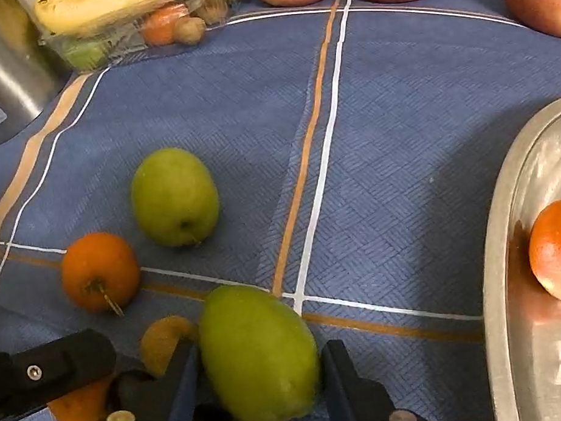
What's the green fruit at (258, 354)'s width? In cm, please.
Somewhere near 3.6 cm.
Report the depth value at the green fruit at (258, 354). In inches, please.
Roughly 4.2 in.
